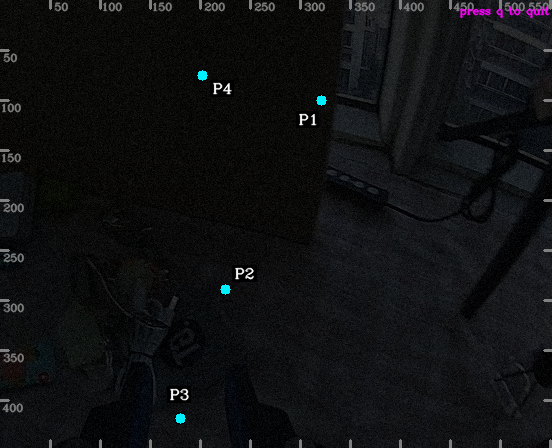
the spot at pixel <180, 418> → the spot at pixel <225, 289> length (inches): 4.0
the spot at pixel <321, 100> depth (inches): 9.1
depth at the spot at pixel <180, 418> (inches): 9.1
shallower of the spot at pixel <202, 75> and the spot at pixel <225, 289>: spot at pixel <202, 75>
